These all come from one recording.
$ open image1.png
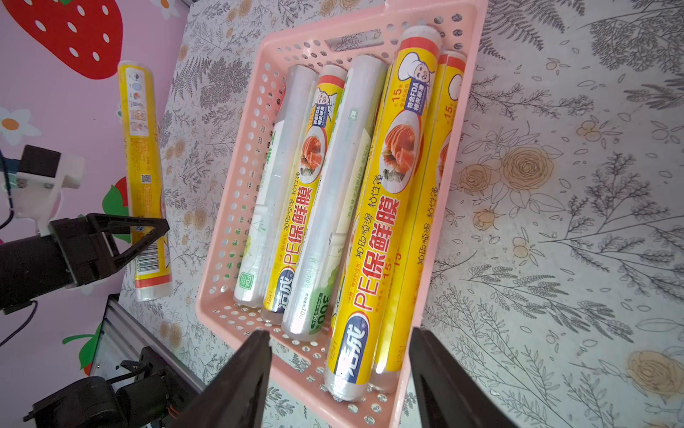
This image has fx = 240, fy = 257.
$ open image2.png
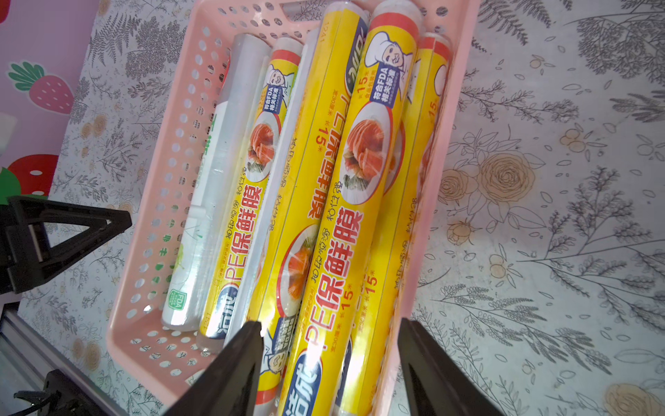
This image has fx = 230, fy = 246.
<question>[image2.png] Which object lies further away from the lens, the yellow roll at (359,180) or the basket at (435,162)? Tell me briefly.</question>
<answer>The yellow roll is deeper.</answer>
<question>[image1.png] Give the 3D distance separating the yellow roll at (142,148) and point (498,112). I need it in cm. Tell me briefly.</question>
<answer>I'd say 42.5 centimeters.</answer>
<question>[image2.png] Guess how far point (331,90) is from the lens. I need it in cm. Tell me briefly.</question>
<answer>Around 18.2 centimeters.</answer>
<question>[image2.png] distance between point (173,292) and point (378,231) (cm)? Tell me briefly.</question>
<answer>~22.6 centimeters</answer>
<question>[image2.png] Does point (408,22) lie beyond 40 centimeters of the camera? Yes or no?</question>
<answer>no</answer>
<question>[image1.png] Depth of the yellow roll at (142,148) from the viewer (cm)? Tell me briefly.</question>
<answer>Roughly 31.5 centimeters.</answer>
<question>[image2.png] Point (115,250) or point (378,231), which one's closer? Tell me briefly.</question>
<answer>Point (378,231) sits closer.</answer>
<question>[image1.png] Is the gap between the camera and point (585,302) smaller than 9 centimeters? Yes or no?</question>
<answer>no</answer>
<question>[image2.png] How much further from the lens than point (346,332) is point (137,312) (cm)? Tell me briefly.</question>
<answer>That's about 7.5 centimeters.</answer>
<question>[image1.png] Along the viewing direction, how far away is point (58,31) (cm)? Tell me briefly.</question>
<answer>Maybe 45.9 centimeters.</answer>
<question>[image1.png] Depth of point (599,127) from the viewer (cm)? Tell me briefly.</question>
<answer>Roughly 20.4 centimeters.</answer>
